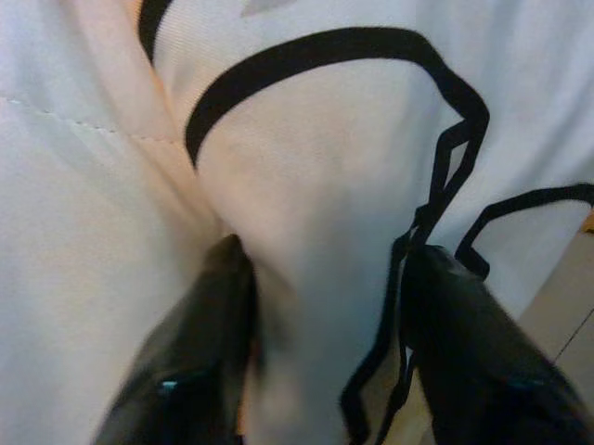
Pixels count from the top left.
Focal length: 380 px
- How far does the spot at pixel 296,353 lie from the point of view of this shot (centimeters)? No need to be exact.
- Estimated at 8 cm.
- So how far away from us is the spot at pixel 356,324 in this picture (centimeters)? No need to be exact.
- 8 cm or so.
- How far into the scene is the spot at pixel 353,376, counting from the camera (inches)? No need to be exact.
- Maybe 3 in.
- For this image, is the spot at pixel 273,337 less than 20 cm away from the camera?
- yes
